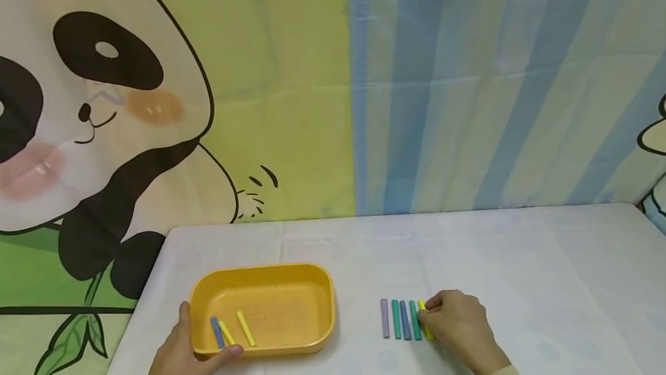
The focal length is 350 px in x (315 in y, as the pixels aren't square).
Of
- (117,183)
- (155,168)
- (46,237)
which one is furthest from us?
(155,168)

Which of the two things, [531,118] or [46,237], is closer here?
[46,237]

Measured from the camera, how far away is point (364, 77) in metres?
0.534

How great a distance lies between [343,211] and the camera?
30.21 inches

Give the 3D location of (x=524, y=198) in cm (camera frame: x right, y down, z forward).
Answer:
(39.5, 2.7, 74.8)

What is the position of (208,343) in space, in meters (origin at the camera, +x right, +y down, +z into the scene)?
(-0.208, 0.290, 0.553)

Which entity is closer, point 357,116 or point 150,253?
point 357,116

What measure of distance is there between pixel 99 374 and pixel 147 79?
20.92 inches

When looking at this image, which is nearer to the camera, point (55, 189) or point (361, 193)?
point (55, 189)

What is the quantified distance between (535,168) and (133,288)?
0.806 metres

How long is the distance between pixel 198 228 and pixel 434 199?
1.725ft

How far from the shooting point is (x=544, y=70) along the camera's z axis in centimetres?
54.2

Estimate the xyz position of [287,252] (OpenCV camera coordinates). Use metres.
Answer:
(-0.096, 0.152, 0.713)

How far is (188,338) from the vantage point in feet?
1.613

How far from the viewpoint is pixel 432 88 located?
1.780 ft

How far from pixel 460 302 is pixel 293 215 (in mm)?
407

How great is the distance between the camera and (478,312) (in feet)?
1.639

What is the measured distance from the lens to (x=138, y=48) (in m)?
0.515

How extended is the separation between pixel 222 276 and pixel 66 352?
0.255m

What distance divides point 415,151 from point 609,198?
1.505 ft

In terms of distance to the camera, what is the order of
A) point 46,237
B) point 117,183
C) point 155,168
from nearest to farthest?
point 46,237 → point 117,183 → point 155,168

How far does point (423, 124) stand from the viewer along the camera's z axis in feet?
1.934

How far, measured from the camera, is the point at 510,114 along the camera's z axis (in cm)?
58.8
